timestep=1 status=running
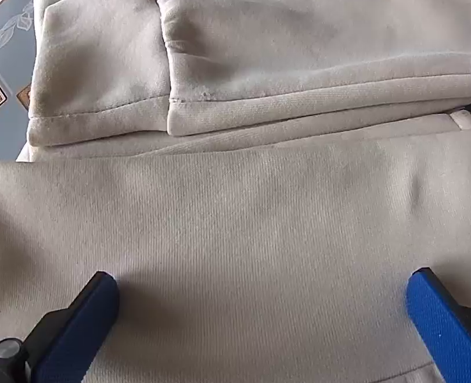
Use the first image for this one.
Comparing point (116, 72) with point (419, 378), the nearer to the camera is point (419, 378).
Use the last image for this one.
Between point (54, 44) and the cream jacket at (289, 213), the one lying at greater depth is point (54, 44).
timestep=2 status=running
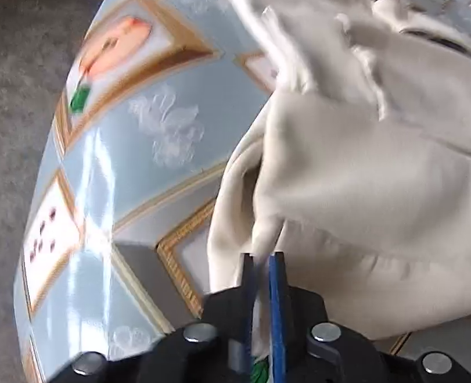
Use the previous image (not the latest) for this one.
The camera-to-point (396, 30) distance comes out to 0.164 meters.
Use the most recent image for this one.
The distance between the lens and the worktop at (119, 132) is 0.197 meters.
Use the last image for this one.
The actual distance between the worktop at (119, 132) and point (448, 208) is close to 0.206 meters.
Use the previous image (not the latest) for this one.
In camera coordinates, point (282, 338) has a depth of 0.104 meters.
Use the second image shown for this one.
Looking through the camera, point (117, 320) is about 0.142 meters away.
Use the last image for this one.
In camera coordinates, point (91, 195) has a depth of 0.178 meters.
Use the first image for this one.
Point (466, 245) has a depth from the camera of 0.109 meters.
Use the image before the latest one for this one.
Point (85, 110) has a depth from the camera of 0.137 meters.
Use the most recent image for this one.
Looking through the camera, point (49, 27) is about 0.905 meters away.
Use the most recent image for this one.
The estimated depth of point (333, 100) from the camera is 0.209 meters.
